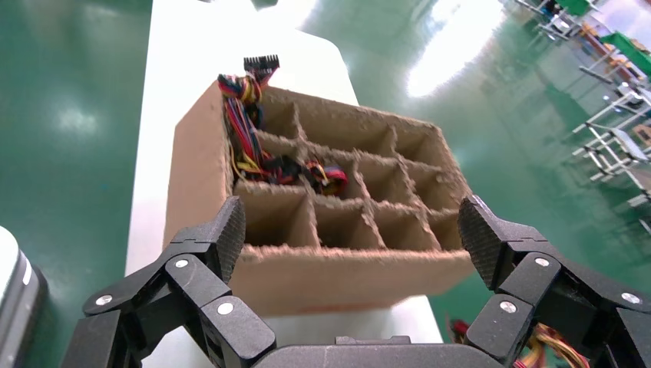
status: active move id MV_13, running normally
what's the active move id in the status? the active move id is MV_13.
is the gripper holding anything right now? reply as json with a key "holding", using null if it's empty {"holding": null}
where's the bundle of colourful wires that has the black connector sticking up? it's in the back left part of the brown cardboard box, hanging over the dividers.
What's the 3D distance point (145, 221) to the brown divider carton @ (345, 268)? 37.0 cm.
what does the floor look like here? shiny green floor
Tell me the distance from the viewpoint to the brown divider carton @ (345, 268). 39.0 cm.
